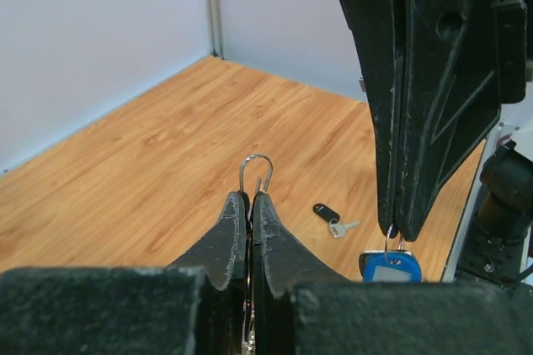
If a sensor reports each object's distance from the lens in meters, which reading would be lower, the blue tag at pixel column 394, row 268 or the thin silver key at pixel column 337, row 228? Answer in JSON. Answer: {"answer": "the blue tag"}
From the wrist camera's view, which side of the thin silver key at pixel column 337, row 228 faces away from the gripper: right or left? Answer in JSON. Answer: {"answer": "right"}
